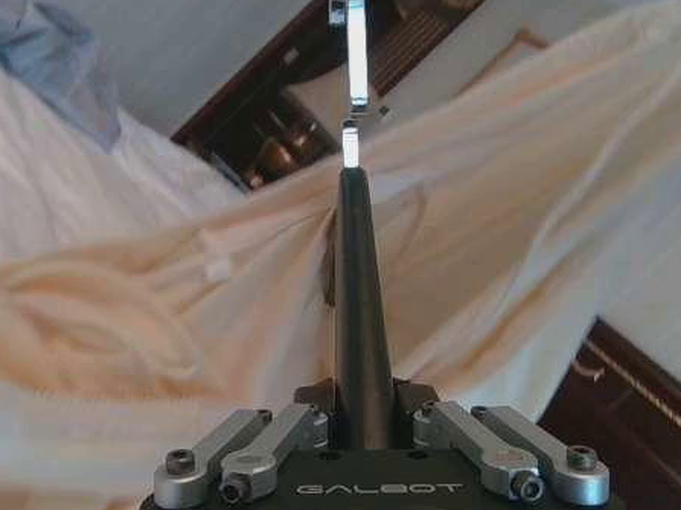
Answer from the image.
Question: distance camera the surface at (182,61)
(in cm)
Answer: 357.5 centimeters

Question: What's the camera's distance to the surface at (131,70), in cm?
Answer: 345.4 centimeters

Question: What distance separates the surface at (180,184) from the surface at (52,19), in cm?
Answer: 48.9 centimeters

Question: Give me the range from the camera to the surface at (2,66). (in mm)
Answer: 891 millimeters

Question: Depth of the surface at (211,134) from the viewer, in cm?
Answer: 377.1 centimeters

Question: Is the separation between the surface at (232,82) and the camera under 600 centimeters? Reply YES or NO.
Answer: YES

